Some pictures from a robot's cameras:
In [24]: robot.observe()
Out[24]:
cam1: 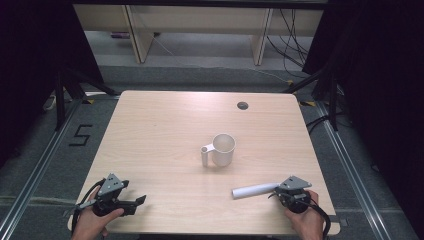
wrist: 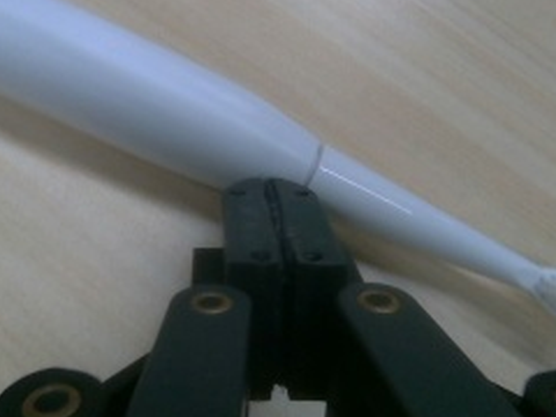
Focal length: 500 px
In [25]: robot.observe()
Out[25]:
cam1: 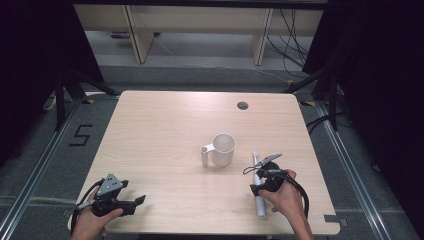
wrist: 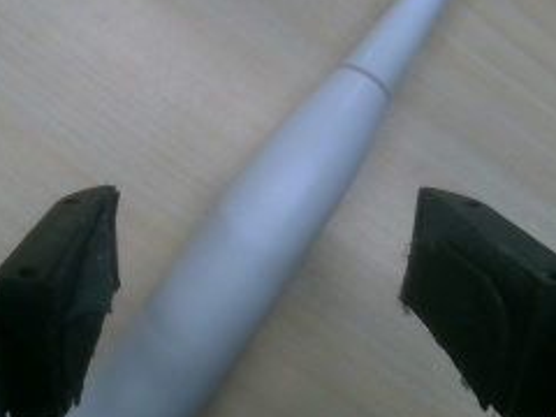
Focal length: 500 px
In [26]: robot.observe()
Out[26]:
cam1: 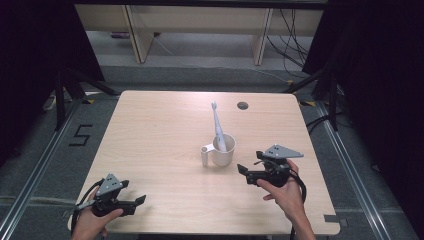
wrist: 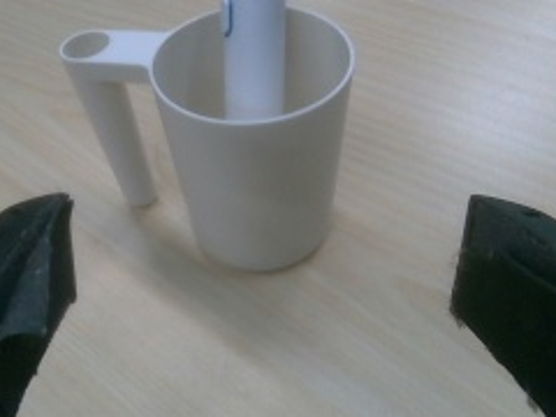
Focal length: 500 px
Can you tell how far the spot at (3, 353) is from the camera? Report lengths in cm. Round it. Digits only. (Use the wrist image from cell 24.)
10
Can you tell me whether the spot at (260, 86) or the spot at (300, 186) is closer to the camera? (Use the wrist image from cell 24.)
spot at (300, 186)
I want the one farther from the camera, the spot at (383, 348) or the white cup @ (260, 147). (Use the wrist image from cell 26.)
spot at (383, 348)
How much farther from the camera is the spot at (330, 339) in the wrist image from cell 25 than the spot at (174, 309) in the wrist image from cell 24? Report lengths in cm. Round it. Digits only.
7
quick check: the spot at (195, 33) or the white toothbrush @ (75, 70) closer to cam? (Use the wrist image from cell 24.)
white toothbrush @ (75, 70)
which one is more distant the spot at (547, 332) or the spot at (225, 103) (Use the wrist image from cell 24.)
spot at (547, 332)
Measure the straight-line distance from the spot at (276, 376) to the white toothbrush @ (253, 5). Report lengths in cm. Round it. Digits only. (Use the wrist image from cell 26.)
15
